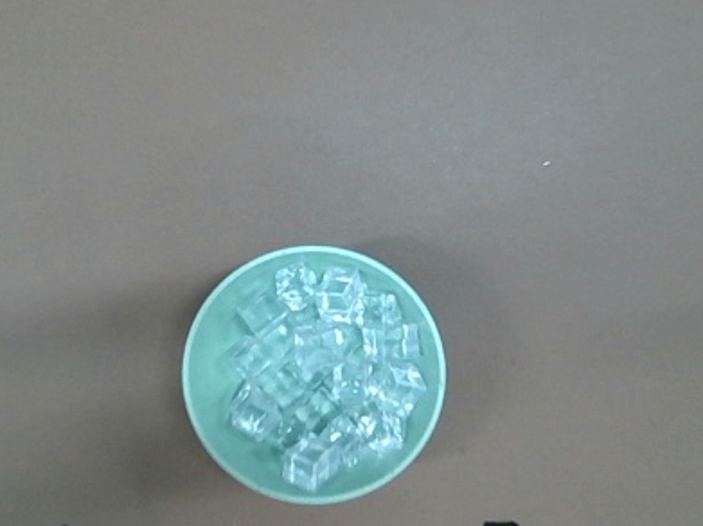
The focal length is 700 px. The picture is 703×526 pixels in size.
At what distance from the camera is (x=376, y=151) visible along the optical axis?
394mm

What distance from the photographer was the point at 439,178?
0.397 meters

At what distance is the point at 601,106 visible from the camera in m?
0.396

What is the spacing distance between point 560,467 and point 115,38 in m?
0.355

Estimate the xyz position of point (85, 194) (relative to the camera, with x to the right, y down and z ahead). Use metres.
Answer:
(-0.151, -0.039, 0.390)

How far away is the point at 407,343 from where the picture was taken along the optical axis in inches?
14.16

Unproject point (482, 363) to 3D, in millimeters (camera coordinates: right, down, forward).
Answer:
(76, 59, 405)

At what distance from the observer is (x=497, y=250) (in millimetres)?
401

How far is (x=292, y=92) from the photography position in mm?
390

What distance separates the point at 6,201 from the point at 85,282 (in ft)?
0.210

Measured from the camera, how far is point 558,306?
15.91 inches

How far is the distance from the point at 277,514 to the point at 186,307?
135mm

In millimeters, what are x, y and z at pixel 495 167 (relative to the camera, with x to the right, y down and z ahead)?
(80, -53, 397)

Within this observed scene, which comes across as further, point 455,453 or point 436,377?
point 455,453

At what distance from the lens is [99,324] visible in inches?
15.59

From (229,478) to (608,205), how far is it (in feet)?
0.887

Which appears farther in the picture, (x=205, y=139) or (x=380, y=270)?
(x=205, y=139)

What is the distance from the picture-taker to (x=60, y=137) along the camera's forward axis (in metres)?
0.387

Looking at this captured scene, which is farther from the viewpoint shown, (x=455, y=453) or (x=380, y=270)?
(x=455, y=453)

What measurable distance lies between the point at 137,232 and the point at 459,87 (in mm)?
199

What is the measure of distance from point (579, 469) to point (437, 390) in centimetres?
12.4
